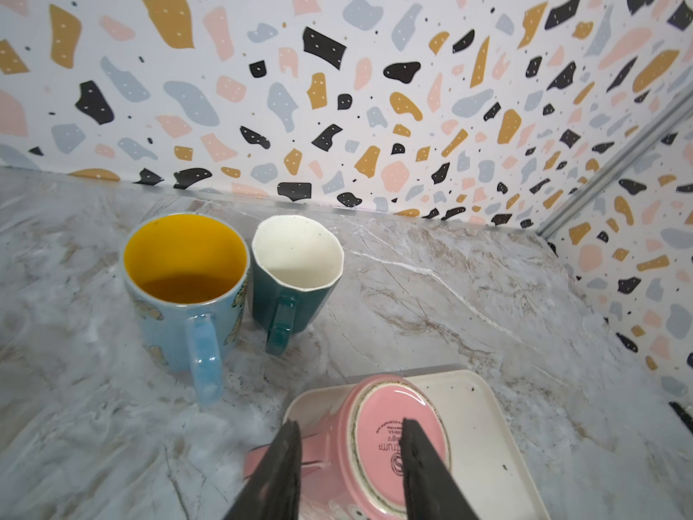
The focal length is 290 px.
If the image is read out row by row starting from the top, is the pink mug reached before the handle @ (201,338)? Answer: No.
In a mirrored, selfie-style preview of this shot, which way from the pink mug is the handle: left or right? Answer: Right.
Which is horizontally closer to the right edge of the image, the handle or the pink mug? Answer: The pink mug.
